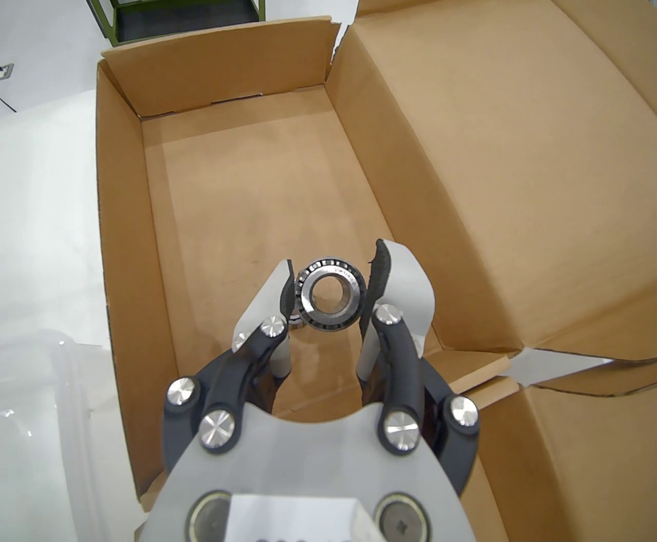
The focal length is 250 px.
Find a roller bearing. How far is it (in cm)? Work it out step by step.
Location: (334, 321)
Opposite edges: (323, 331), (335, 258)
Size in pixels = sqrt((335 - 323)^2 + (331 - 258)^2) = 74 px
Real size: about 3.6 cm
Depth = focal length * real size / size in pixels = 250 * 3.6 / 74 = 12.2 cm
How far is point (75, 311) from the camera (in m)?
0.183
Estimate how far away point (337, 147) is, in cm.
24.4
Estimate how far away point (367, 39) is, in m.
0.204
